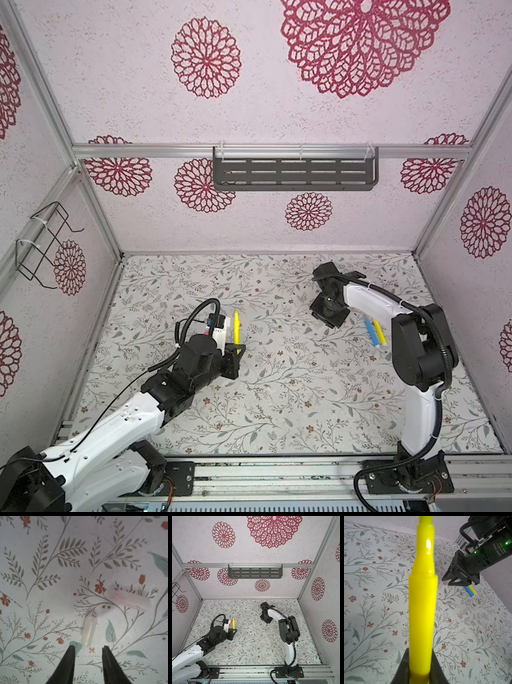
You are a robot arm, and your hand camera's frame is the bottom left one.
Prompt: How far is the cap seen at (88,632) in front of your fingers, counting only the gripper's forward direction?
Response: 3.5 cm.

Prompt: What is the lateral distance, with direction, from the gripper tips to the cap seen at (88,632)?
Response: 0.1 cm right.

